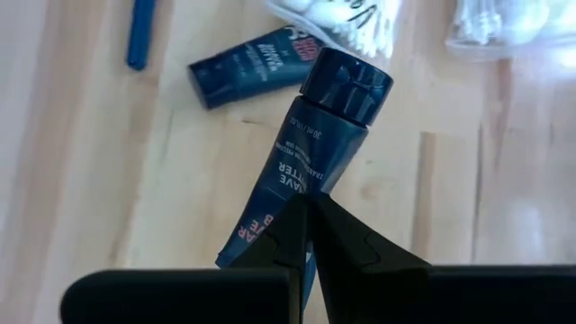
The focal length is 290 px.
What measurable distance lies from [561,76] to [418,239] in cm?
16.5

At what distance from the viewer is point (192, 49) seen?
19.1 cm

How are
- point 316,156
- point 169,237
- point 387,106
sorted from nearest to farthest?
point 316,156 < point 169,237 < point 387,106

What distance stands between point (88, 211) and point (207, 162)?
0.076 m

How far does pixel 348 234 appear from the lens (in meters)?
0.073

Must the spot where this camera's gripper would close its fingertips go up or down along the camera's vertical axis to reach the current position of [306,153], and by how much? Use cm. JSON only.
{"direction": "up", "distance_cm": 2.1}

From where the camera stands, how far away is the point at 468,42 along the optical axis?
21.2cm

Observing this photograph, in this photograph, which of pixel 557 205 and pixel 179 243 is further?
pixel 557 205

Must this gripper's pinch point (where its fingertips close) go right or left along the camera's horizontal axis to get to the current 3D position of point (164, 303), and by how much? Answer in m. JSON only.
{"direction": "left", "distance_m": 0.025}

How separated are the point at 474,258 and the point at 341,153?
0.159 metres

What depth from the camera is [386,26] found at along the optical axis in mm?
196

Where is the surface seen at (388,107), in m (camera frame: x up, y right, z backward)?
(0.036, 0.070, -0.200)

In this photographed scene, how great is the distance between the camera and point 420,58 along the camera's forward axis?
20.7cm

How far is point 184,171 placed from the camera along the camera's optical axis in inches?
7.20

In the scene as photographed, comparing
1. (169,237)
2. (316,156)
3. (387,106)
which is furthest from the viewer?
(387,106)

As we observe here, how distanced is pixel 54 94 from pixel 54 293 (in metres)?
0.119

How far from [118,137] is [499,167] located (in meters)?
0.255

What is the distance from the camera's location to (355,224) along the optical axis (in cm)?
7.9

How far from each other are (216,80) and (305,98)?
0.081 meters

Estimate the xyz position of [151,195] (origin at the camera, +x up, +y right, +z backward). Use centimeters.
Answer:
(-2.2, -8.2, -17.9)

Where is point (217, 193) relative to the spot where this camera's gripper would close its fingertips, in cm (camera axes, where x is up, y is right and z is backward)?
(-0.2, -5.3, -7.4)

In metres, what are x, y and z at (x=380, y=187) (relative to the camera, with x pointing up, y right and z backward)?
(-0.018, 0.062, -0.194)

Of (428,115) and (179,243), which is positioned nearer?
(179,243)

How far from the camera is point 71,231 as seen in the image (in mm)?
173

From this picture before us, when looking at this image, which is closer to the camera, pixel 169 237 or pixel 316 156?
pixel 316 156

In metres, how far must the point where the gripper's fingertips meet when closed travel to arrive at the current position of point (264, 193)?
0.020

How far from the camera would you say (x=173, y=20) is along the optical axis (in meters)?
0.192
